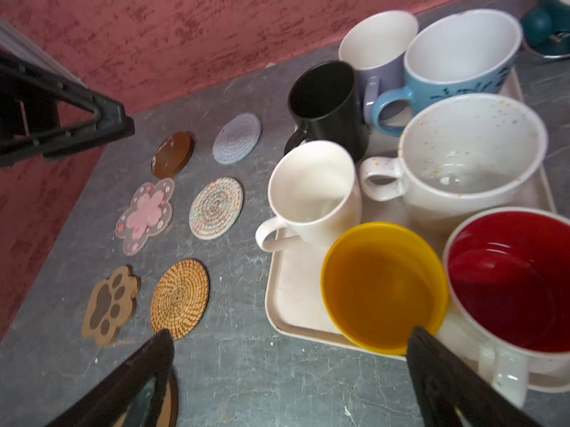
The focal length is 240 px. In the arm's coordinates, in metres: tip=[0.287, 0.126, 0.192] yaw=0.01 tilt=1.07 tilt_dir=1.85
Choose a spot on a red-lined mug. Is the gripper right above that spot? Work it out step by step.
Red-lined mug: at (541, 283)
Spot straight below the gripper: (364, 354)
Offset right in the image ≈ 0.148 m
Offset up in the image ≈ 0.044 m
Image right, in the arm's axes = (cos(yaw), sin(yaw)) = (cos(0.01), sin(0.01)) = (1.000, 0.010)
Image up, in the arm's axes = (-sin(yaw), cos(yaw)) = (-0.010, 1.000)
Move = offset right · image right + offset up · image up = 0.148 · (1.000, 0.010) + 0.044 · (-0.010, 1.000) = (0.148, 0.045) m
Target = tip + move = (0.287, 0.126) + (0.148, 0.045) = (0.435, 0.171) m
Distance to move = √(0.148² + 0.045²) = 0.155 m
Lined up (within 0.02 m)? 0.155 ≥ 0.02, so no
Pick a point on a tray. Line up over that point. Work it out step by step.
Tray: at (294, 306)
Spot straight below the gripper: (364, 354)
Offset right in the image ≈ -0.071 m
Offset up in the image ≈ 0.046 m
Image right, in the arm's axes = (cos(yaw), sin(yaw)) = (cos(0.01), sin(0.01)) = (1.000, 0.010)
Image up, in the arm's axes = (-sin(yaw), cos(yaw)) = (-0.010, 1.000)
Move = offset right · image right + offset up · image up = -0.071 · (1.000, 0.010) + 0.046 · (-0.010, 1.000) = (-0.071, 0.045) m
Target = tip + move = (0.287, 0.126) + (-0.071, 0.045) = (0.216, 0.171) m
Distance to move = √((-0.071)² + 0.045²) = 0.084 m
Lined up to begin with (within 0.02 m)? 0.084 ≥ 0.02, so no
